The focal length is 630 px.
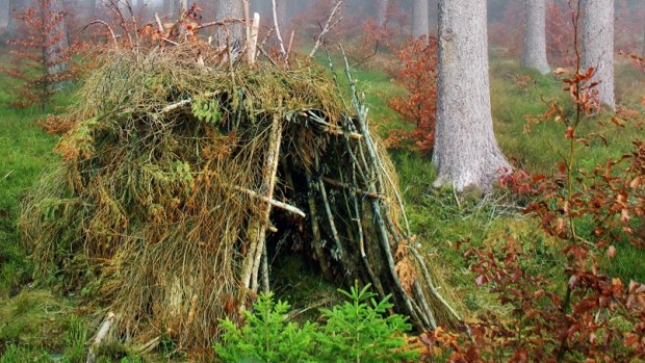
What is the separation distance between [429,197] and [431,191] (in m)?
0.16

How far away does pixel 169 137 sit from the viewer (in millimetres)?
5062

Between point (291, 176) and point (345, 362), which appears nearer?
point (345, 362)

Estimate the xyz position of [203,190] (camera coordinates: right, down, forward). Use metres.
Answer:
(-0.94, 0.07, 4.96)

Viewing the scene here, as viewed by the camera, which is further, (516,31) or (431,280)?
(516,31)

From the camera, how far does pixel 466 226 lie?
7262 millimetres

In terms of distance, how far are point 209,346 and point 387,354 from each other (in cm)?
154

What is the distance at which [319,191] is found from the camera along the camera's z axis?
5336 mm

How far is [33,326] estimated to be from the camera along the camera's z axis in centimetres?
458

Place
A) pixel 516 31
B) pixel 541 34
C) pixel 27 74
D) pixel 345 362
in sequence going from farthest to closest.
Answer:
pixel 516 31 → pixel 541 34 → pixel 27 74 → pixel 345 362

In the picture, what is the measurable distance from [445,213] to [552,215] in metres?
4.82

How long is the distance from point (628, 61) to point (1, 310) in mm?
17995

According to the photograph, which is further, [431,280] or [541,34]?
[541,34]

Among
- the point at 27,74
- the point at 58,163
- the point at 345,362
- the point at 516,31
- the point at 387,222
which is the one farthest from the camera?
the point at 516,31

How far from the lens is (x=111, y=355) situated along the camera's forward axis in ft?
14.3

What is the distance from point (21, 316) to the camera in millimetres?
4730

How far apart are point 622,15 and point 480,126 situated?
26.9 m

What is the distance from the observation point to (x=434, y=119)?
362 inches

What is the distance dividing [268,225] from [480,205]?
379 centimetres

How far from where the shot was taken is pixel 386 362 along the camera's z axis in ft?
11.6

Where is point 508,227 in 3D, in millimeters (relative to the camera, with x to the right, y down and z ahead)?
(2106, 519, 7117)

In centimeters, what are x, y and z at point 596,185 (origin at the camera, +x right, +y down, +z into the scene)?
(137, 2, 313)

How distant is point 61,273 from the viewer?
5.52m
